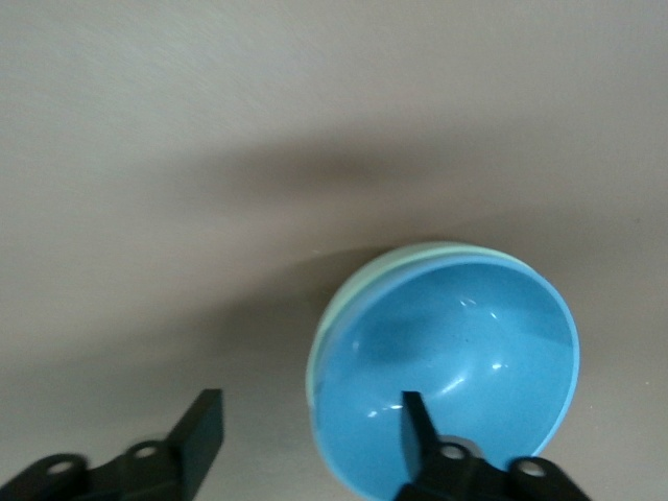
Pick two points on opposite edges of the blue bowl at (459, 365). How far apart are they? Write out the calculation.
Actual size: about 14.3 cm
Edges: (307, 398), (575, 325)
Size in pixels = sqrt((575 - 307)^2 + (398 - 325)^2) = 278 px
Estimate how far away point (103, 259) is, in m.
0.214
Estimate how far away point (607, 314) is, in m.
0.278
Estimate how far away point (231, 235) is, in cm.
22.0
